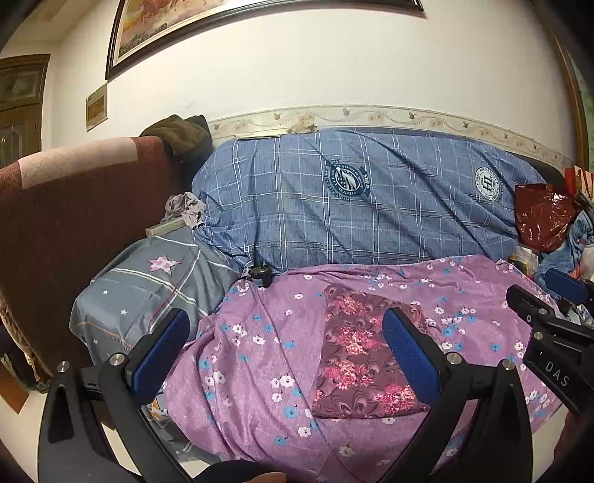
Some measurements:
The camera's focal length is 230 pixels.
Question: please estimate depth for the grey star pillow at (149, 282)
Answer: 0.467 meters

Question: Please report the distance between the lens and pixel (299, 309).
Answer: 0.516 meters

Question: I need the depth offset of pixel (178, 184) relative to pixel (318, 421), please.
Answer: 0.559 meters

